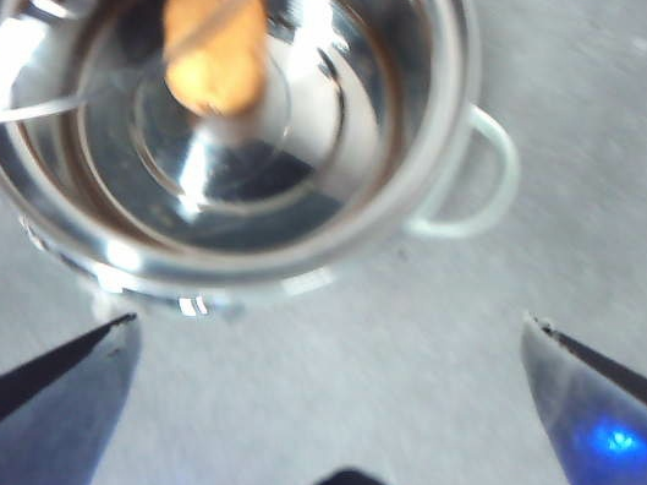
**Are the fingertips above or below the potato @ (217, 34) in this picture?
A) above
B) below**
B) below

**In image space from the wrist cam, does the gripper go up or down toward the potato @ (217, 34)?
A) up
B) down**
A) up

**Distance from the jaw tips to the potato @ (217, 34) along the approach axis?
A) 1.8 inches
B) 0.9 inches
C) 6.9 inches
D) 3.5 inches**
C) 6.9 inches

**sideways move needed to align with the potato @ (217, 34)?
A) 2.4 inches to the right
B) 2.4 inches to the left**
B) 2.4 inches to the left

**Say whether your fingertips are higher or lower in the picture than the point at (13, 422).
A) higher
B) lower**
A) higher

